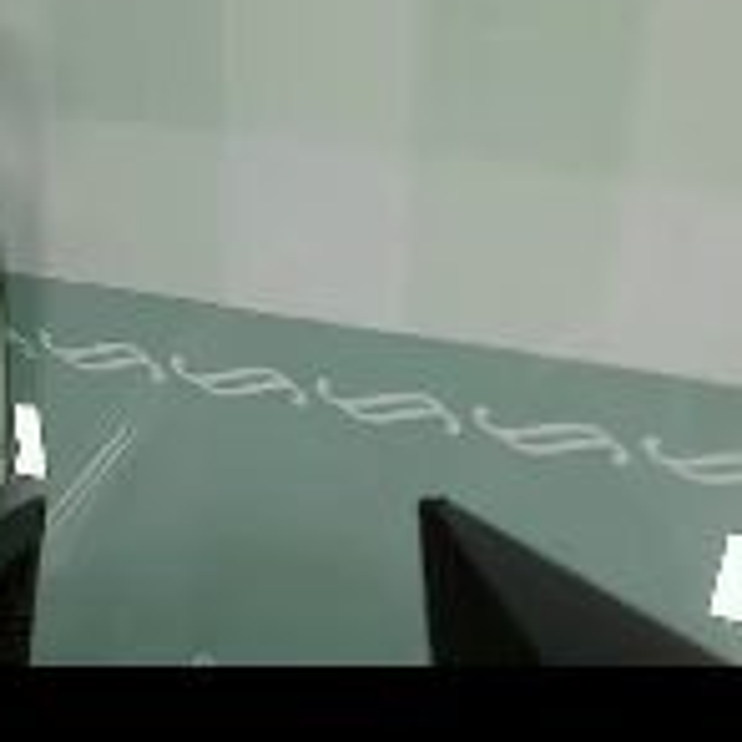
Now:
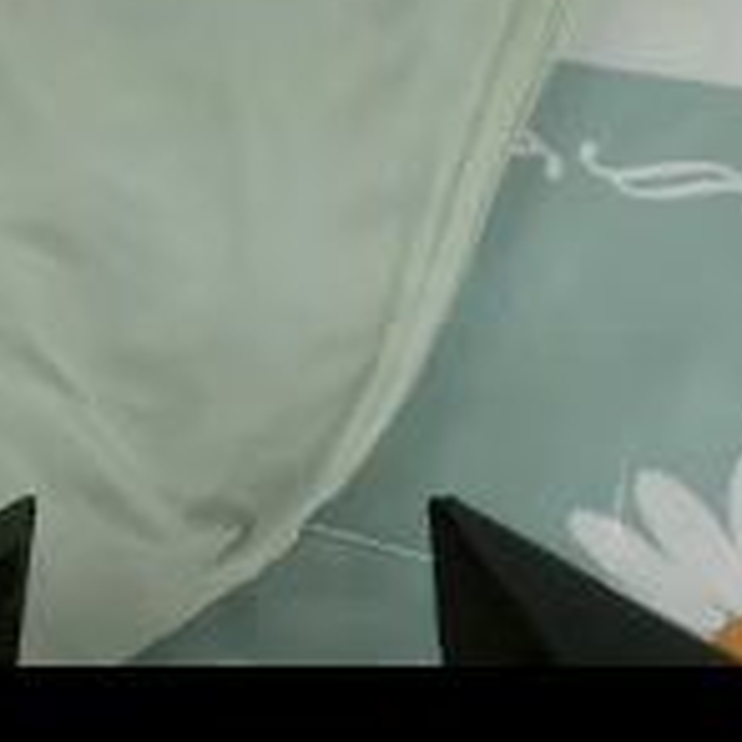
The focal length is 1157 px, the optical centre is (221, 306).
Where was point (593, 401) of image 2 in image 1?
hidden
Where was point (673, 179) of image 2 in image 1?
[553, 436]
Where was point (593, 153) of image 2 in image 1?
[485, 415]
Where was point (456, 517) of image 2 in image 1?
on the gripper
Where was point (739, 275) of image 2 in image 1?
[614, 516]
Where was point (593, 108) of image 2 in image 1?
[482, 378]
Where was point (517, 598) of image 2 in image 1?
on the gripper
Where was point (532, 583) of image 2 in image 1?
on the gripper
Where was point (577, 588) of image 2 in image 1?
on the gripper
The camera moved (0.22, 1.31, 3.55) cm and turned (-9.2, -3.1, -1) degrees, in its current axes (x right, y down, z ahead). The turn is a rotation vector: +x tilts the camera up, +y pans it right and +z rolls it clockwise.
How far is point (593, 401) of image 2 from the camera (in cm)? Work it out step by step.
Same point in image 1: hidden, so can't triangulate
Depth by eye ~ 24.8 cm
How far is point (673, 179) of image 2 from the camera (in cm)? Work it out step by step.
Same point in image 1: (553, 436)
Lens distortion: small
With the camera's turn undone = (553, 436) rotated by (9.2, 3.1, 1) degrees = (619, 257)
Parallax in y = 257 - 179 = 78 px
Pixels from centre = 257 - 306 = -49 px
Depth = (focal length * move down - pixels from centre * move ahead) / parallax = (1157 * 1.31 - (-49) * 3.55) / 78 = (1515.67 - (-173.95)) / 78 = 1689.62 / 78 = 21.7 cm
